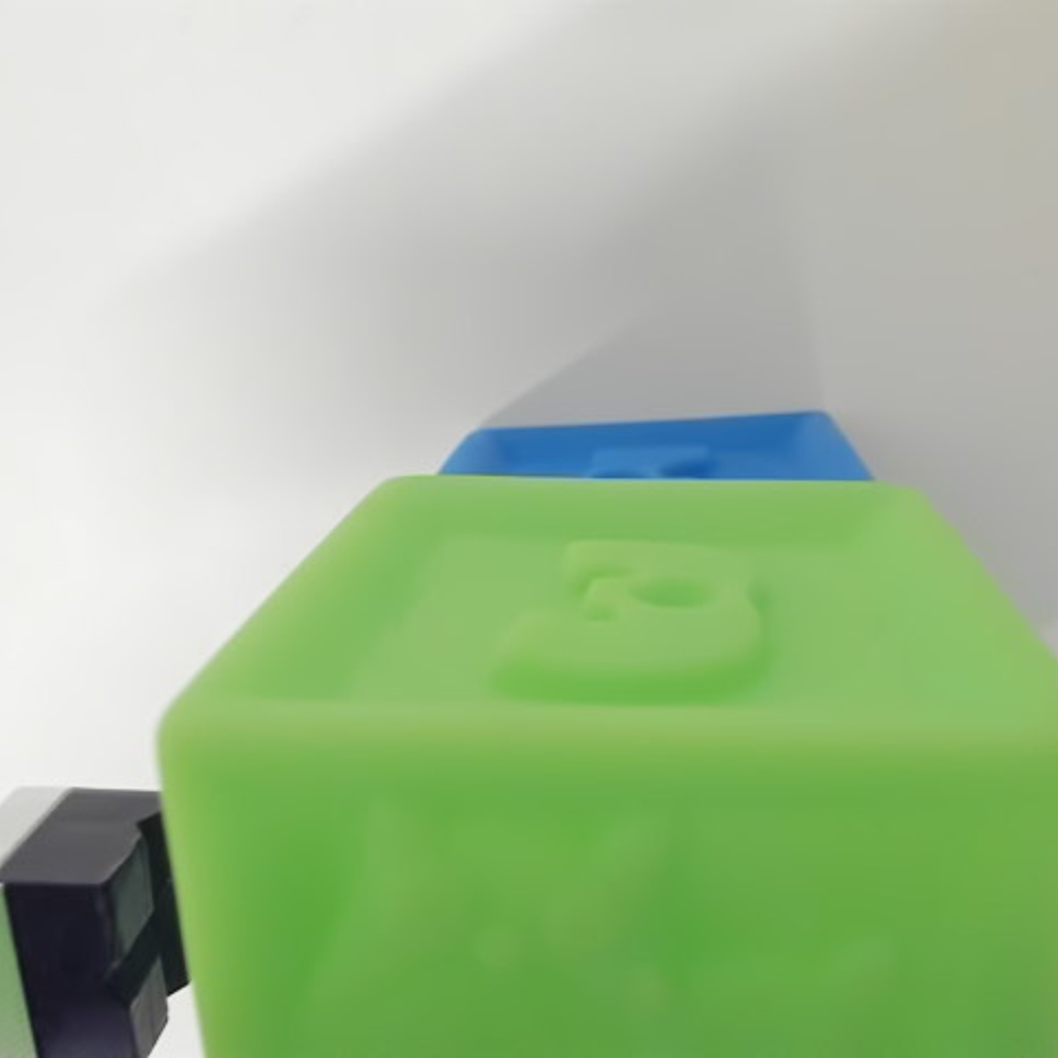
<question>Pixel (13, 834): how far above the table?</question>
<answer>0.077 metres.</answer>
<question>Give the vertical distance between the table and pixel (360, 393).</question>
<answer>0.000 metres.</answer>
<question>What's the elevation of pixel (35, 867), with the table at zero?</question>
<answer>0.082 metres.</answer>
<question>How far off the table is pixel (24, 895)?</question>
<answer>0.084 metres.</answer>
